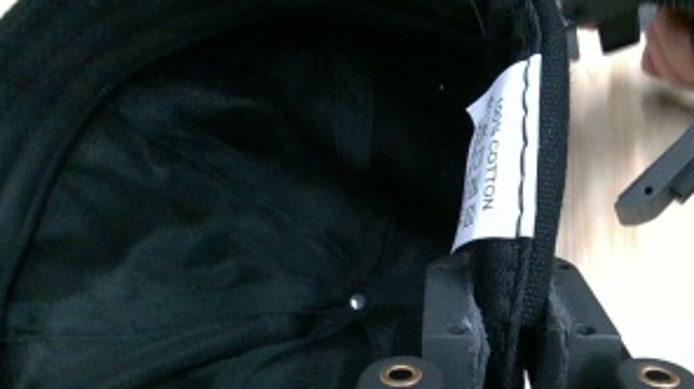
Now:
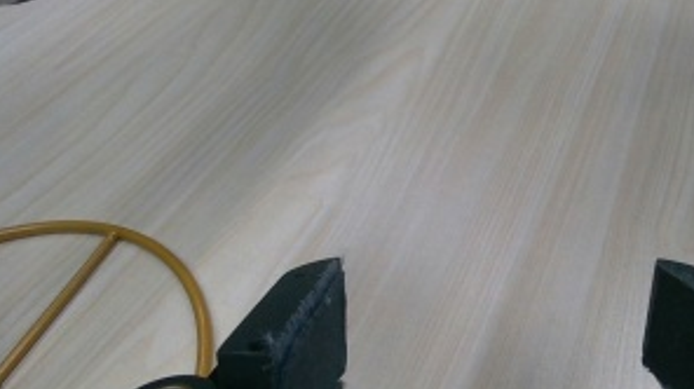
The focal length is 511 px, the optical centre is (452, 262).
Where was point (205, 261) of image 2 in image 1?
out of view
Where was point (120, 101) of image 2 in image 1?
out of view
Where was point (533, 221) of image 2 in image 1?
out of view
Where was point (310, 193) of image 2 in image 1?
out of view
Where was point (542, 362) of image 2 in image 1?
out of view
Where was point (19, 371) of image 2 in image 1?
out of view
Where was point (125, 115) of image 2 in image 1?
out of view
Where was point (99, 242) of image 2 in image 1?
out of view
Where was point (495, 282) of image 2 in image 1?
out of view
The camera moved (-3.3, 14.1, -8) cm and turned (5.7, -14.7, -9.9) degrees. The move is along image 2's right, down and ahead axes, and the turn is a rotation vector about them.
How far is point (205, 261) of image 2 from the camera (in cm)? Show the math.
In image 1: out of view, so can't triangulate
Depth by eye ≈ 21.5 cm
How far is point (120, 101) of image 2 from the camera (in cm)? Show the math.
In image 1: out of view, so can't triangulate
Depth by eye ≈ 27.2 cm
